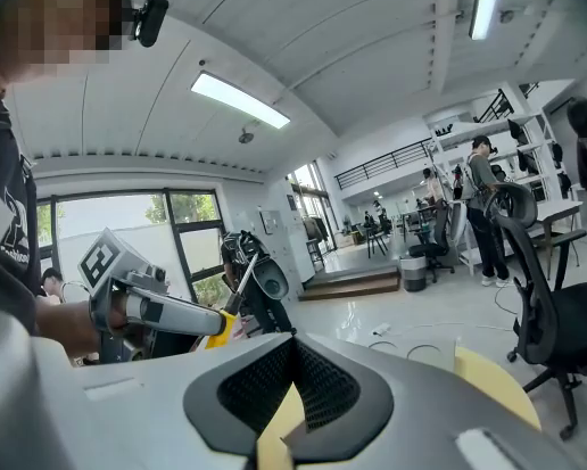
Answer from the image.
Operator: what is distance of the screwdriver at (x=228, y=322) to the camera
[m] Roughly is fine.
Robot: Roughly 0.16m
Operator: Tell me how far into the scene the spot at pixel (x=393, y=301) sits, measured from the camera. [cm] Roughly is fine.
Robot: Roughly 194cm
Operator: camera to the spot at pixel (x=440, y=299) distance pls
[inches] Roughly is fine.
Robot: Roughly 59in
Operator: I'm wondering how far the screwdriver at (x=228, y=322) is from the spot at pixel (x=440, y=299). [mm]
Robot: Roughly 2285mm
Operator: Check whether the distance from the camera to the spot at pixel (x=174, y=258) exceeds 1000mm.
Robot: Yes
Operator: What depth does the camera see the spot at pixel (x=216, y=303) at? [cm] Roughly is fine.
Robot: Roughly 270cm
